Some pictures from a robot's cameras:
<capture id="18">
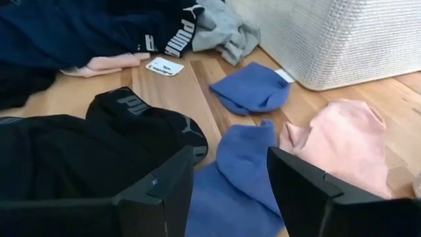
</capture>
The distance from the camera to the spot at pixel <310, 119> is 26.0 centimetres.
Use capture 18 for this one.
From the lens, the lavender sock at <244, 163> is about 19.4 centimetres away.
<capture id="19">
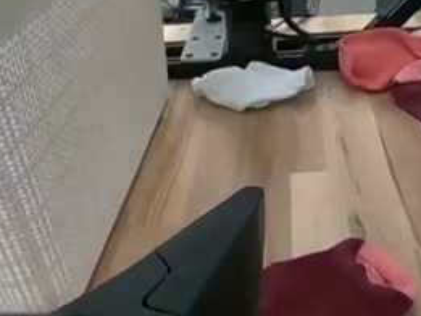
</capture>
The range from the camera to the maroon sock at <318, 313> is 32.8 centimetres.
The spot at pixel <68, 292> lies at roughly 36.1 centimetres from the camera.
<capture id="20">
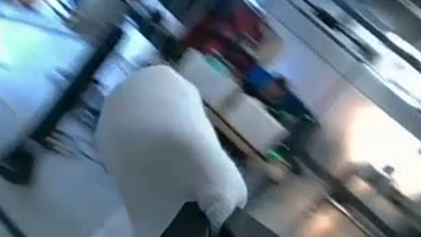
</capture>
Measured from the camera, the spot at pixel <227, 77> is 340.9 centimetres away.
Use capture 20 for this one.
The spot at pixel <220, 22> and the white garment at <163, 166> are 408.6 centimetres apart.
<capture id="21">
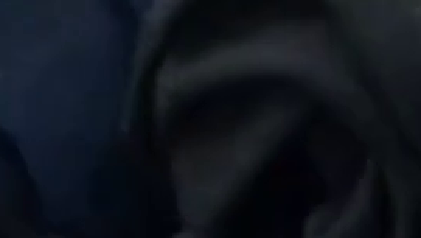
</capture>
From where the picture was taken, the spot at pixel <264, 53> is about 6.4 centimetres away.
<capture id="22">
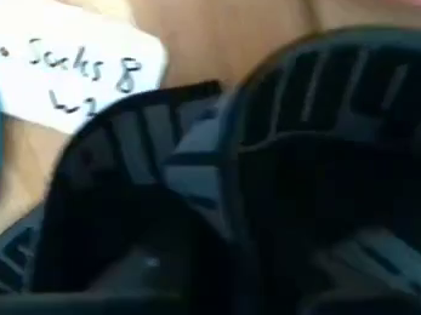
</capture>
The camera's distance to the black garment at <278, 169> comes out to 10.3 centimetres.
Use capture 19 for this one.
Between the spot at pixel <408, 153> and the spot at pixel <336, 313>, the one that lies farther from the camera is the spot at pixel <408, 153>.
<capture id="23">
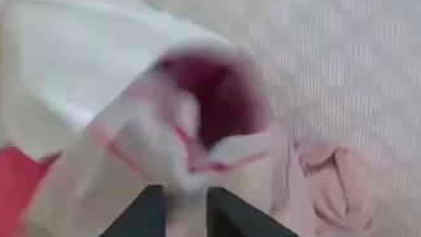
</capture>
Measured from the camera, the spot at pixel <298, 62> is 28.0 centimetres away.
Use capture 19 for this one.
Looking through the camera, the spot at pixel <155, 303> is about 6.3 centimetres away.
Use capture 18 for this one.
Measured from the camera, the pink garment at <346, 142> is 21.6 centimetres away.
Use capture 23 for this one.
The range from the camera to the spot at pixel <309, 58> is 27.2 centimetres.
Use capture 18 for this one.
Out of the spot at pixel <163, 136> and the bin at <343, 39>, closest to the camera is the spot at pixel <163, 136>.
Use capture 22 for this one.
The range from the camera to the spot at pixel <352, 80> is 9.6 centimetres.
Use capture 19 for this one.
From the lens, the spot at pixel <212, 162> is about 49.9 centimetres away.
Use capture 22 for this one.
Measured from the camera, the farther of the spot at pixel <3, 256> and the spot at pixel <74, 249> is the spot at pixel <3, 256>.
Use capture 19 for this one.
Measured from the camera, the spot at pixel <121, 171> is 45.1 centimetres away.
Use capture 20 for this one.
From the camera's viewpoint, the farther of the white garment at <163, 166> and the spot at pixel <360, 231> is the spot at pixel <360, 231>.
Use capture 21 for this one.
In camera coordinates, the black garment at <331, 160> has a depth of 6.4 centimetres.
